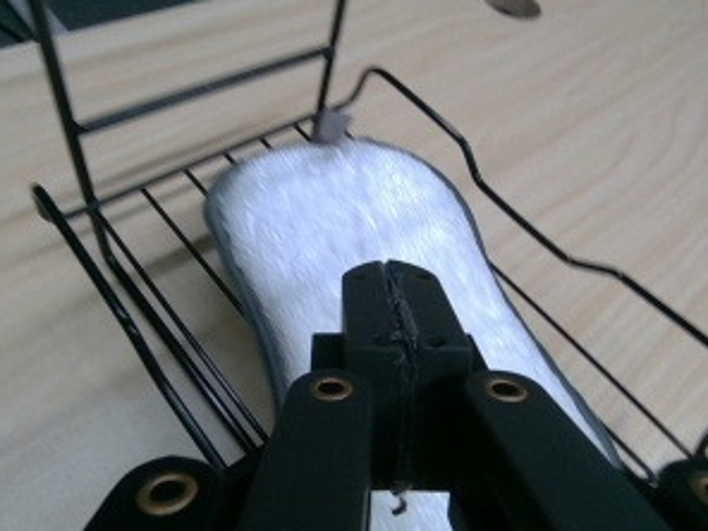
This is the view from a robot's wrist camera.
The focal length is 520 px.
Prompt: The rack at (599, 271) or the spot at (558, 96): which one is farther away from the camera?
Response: The spot at (558, 96) is the more distant one.

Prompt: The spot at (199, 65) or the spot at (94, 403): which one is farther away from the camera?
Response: The spot at (199, 65) is the more distant one.

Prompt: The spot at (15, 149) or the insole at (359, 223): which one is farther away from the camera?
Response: The spot at (15, 149) is the more distant one.

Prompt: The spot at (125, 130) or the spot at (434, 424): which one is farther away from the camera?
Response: The spot at (125, 130) is the more distant one.

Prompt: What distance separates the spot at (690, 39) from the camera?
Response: 17.1 inches.

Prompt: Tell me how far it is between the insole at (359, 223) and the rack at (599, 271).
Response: Somewhere around 5.7 inches.

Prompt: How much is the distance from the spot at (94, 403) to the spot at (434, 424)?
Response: It comes to 5.4 inches.

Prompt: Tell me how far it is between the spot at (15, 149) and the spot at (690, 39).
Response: That's roughly 19.5 inches.

